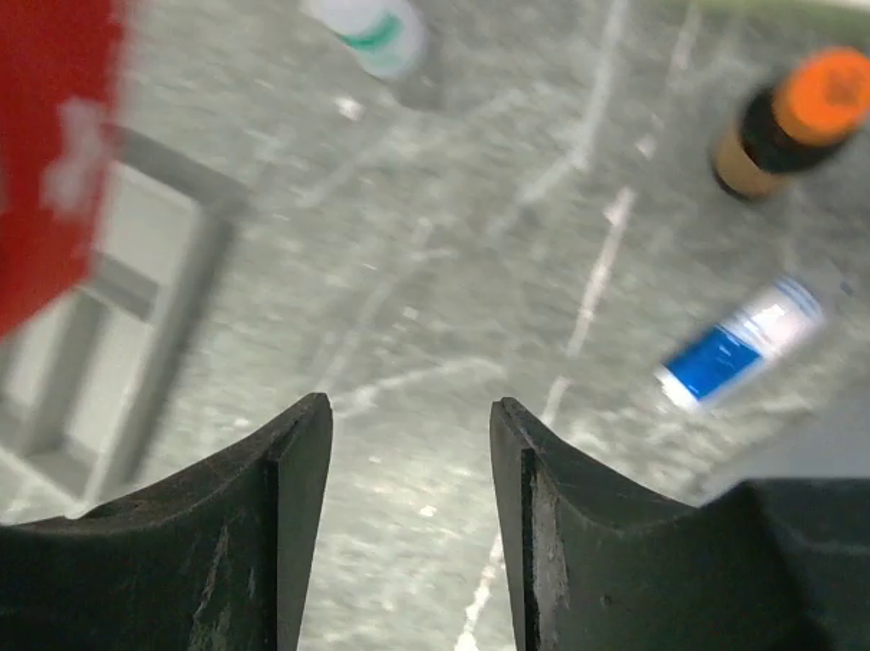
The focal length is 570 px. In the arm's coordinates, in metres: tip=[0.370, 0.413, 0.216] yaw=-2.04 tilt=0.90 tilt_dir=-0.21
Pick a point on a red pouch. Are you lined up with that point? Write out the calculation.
Red pouch: at (42, 60)
Going straight down, the gripper lands at: (528, 360)
Offset right in the image ≈ -0.076 m
Offset up in the image ≈ 0.081 m
Image right, in the arm's axes = (cos(yaw), sin(yaw)) = (cos(-2.04), sin(-2.04)) = (-0.452, -0.892)
Image up, in the arm's axes = (-sin(yaw), cos(yaw)) = (0.892, -0.452)
Move = offset right · image right + offset up · image up = -0.076 · (-0.452, -0.892) + 0.081 · (0.892, -0.452) = (0.107, 0.031) m
Target = tip + move = (0.370, 0.413) + (0.107, 0.031) = (0.477, 0.444) m
Length of the move = √(0.107² + 0.031²) = 0.111 m
Lined up (within 0.02 m)? 0.111 ≥ 0.02, so no
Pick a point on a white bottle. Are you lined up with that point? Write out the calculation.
White bottle: at (384, 32)
Going straight down, the gripper lands at: (528, 360)
Offset right in the image ≈ -0.069 m
Offset up in the image ≈ 0.176 m
Image right, in the arm's axes = (cos(yaw), sin(yaw)) = (cos(-2.04), sin(-2.04)) = (-0.452, -0.892)
Image up, in the arm's axes = (-sin(yaw), cos(yaw)) = (0.892, -0.452)
Move = offset right · image right + offset up · image up = -0.069 · (-0.452, -0.892) + 0.176 · (0.892, -0.452) = (0.188, -0.018) m
Target = tip + move = (0.370, 0.413) + (0.188, -0.018) = (0.558, 0.395) m
Length of the move = √(0.188² + (-0.018)²) = 0.189 m
Lined up (within 0.02 m)? 0.189 ≥ 0.02, so no
